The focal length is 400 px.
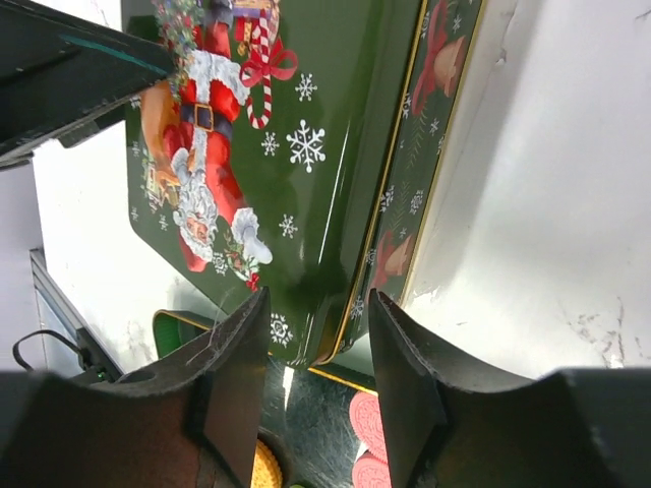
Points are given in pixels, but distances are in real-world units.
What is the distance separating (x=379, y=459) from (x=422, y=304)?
0.10m

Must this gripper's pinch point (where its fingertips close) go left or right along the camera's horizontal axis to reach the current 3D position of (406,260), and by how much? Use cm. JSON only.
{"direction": "right", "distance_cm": 3.9}

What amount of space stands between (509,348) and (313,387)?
0.435ft

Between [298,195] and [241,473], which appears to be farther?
[298,195]

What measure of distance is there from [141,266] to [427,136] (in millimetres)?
340

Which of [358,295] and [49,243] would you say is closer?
[358,295]

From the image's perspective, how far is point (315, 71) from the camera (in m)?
0.13

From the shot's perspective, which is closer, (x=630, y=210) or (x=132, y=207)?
(x=630, y=210)

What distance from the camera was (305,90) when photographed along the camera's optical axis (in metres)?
0.13

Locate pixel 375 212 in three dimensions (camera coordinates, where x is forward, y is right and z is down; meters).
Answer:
(0.140, 0.018, -0.011)

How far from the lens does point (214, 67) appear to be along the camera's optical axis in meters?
0.16

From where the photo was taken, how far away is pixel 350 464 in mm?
253

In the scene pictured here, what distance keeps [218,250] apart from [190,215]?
25 millimetres

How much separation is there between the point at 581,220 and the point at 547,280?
1.05 inches

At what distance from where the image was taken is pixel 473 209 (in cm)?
16.9

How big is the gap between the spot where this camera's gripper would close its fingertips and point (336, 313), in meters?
0.009

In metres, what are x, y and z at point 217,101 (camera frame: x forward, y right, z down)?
(0.162, -0.044, -0.059)

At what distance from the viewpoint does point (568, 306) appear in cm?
15.3

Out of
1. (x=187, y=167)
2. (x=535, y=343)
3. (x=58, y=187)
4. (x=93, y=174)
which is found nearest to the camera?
(x=535, y=343)

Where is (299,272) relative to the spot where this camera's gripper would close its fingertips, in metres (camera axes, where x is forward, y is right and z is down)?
(0.002, -0.007, -0.010)

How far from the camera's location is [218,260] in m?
0.19

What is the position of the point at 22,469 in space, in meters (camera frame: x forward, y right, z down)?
(0.032, -0.024, 0.018)

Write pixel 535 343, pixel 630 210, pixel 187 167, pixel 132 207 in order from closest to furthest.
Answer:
pixel 630 210, pixel 535 343, pixel 187 167, pixel 132 207

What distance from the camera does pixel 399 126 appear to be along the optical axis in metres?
0.13

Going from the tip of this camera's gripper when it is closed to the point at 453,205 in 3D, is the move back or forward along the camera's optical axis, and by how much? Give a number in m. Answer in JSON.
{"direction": "forward", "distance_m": 0.025}

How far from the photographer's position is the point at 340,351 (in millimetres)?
165
